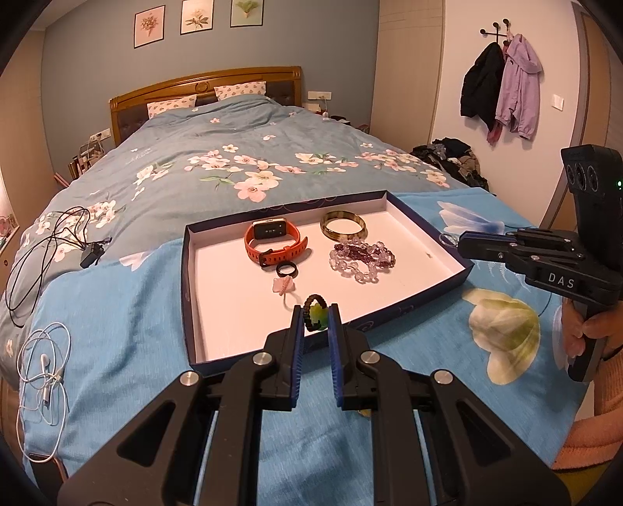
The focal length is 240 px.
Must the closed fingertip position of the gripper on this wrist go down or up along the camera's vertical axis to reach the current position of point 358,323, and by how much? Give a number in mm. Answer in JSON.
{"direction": "down", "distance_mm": 24}

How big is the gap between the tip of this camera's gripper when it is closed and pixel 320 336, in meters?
0.05

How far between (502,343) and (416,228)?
195mm

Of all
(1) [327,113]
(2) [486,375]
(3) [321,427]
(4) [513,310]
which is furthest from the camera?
(1) [327,113]

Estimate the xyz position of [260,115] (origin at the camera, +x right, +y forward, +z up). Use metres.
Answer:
(-0.375, 1.460, 0.953)

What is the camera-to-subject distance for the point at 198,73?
4.887 feet

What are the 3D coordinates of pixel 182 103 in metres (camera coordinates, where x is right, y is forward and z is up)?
(-1.062, 1.450, 1.193)

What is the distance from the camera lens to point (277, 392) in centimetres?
6.1

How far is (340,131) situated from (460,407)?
130.1cm

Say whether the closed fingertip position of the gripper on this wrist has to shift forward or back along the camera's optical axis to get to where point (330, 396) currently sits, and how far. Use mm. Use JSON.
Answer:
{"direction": "forward", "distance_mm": 28}

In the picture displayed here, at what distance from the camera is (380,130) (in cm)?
233.7

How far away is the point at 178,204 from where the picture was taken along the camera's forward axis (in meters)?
0.45

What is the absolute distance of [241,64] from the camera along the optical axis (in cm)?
158.9

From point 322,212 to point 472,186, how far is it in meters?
1.48

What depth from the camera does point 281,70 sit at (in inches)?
67.38

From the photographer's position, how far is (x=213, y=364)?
5.73 inches

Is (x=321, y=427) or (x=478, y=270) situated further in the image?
(x=478, y=270)

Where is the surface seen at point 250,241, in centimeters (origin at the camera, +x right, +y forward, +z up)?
(-7.7, 28.3, 1.2)

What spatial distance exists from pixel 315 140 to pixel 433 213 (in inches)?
32.26

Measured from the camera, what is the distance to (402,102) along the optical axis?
6.194 ft

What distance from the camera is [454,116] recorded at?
143.1cm

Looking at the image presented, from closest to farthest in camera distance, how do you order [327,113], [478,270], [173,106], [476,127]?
[478,270], [476,127], [173,106], [327,113]

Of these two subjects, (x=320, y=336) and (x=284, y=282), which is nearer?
(x=320, y=336)

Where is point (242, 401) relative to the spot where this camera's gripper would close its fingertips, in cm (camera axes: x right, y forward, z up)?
(-1.8, -7.9, -0.5)

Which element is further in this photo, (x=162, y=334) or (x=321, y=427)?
(x=162, y=334)

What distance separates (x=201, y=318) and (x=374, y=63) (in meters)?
2.85

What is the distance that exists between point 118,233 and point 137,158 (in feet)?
1.93
